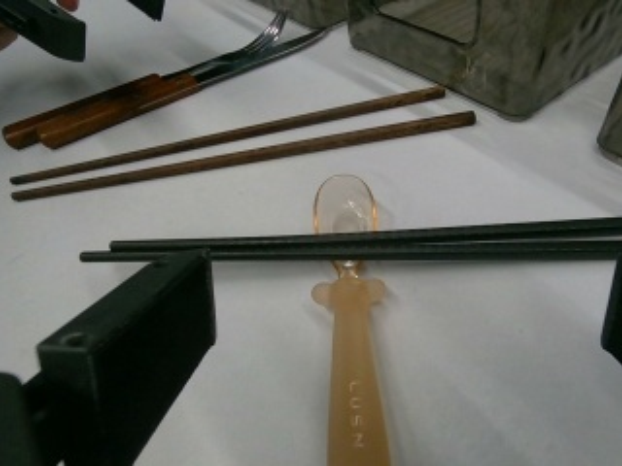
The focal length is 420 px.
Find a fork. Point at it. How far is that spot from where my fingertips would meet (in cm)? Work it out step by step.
Where the fingertips would meet: at (398, 265), depth ~ 11.2 cm
Fork: at (80, 119), depth ~ 25.5 cm
Forward = object depth - fingertip depth = 25.5 - 11.2 = 14.3 cm
Right of the fingertips ~ -18.2 cm
Down from the fingertips ~ -7.8 cm
Distance = sqrt(forward**2 + right**2 + down**2) = sqrt(14.3**2 + (-18.2)**2 + (-7.8)**2) = 24.4 cm
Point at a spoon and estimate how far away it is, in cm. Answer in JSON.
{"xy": [343, 202], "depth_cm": 19.9}
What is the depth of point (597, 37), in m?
0.225
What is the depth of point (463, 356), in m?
0.145
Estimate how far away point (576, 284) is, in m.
0.158
